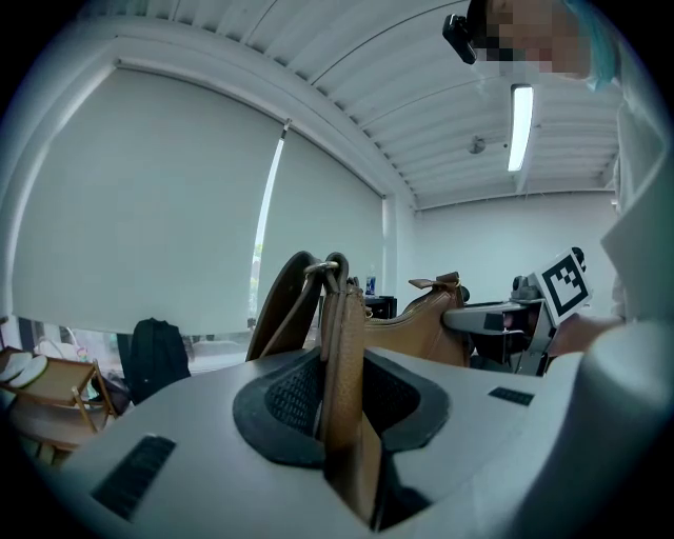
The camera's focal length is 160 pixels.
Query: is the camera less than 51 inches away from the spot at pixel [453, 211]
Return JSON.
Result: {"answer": false}
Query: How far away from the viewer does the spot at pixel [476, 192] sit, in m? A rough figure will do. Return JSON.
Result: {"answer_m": 2.35}
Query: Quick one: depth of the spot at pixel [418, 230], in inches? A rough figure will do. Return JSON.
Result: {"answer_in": 124}
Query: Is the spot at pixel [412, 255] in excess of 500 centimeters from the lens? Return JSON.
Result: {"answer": false}
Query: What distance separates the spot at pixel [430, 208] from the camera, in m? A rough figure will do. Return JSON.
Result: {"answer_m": 3.05}
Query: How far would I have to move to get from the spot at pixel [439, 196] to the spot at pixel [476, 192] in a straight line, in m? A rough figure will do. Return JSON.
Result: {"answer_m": 0.76}
